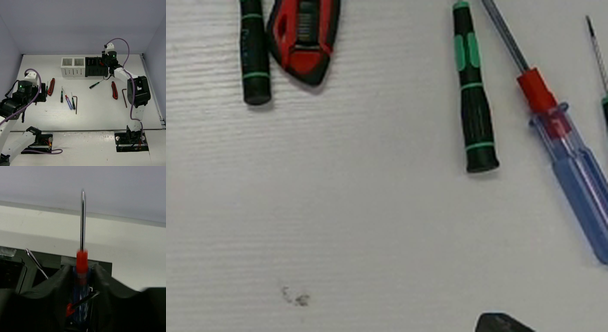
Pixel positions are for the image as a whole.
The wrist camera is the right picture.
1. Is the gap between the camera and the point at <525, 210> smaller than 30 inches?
Yes.
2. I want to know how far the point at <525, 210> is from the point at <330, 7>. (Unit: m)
The actual distance between the point at <525, 210> and the point at <330, 7> is close to 0.161 metres.
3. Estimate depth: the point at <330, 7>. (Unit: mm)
The camera is separated from the point at <330, 7> by 393 millimetres.
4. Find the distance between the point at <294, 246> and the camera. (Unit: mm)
Seen from the camera, the point at <294, 246> lies at a depth of 385 millimetres.
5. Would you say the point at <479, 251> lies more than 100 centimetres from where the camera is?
No.
